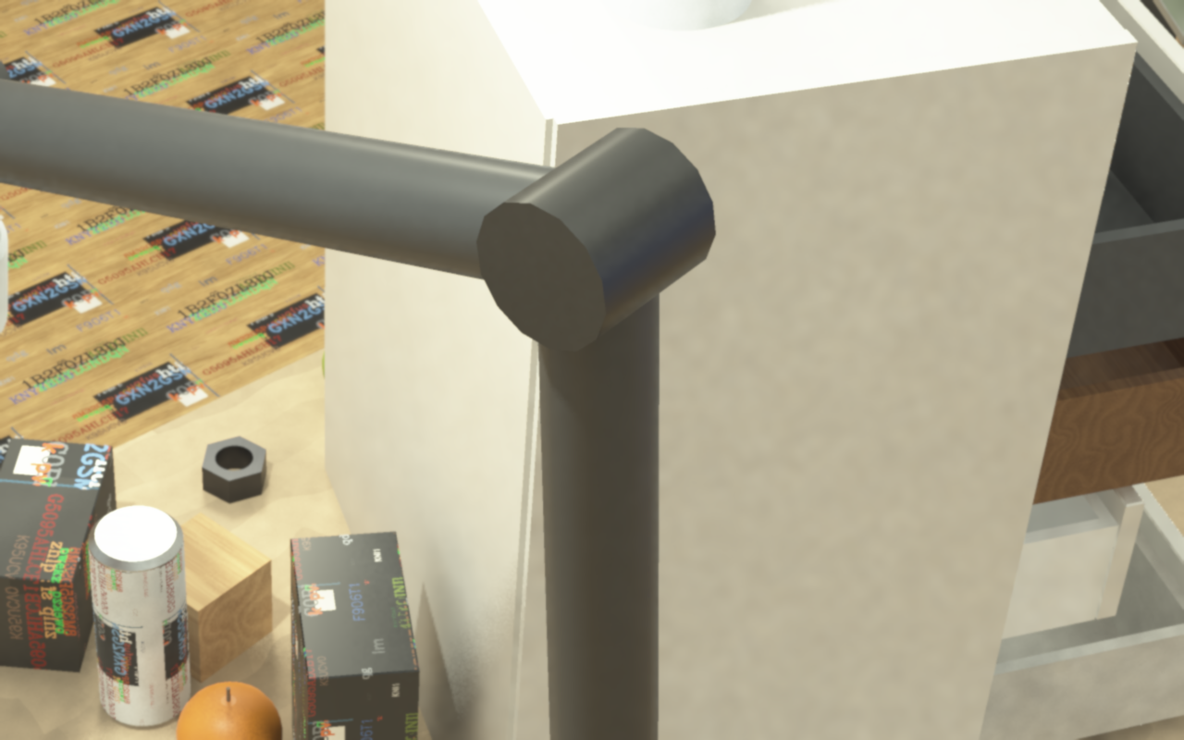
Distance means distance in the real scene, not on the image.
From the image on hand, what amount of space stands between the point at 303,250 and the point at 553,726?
244.2 cm

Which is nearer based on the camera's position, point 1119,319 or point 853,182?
point 853,182

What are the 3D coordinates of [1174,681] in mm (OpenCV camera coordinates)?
(347, 185, 1591)

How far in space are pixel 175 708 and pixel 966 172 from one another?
60.1 cm

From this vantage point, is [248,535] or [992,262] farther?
[248,535]

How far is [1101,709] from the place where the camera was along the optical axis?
5.196ft

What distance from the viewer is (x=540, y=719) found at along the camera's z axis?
139.3cm

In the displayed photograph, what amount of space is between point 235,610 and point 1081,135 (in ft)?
2.002

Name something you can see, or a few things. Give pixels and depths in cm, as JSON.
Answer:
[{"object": "box", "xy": [49, 549], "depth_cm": 157.1}, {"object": "nut", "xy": [234, 459], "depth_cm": 174.3}]

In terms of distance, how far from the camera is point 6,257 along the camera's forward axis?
1.275m

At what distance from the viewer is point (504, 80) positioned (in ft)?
3.952

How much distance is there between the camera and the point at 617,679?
1056 millimetres

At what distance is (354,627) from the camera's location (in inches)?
56.07

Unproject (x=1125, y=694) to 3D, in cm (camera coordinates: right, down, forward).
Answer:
(31.6, 19.2, 158.3)

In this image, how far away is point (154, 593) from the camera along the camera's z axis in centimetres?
149.9

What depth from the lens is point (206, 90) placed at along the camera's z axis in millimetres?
3757

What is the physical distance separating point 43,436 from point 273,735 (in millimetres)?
1724
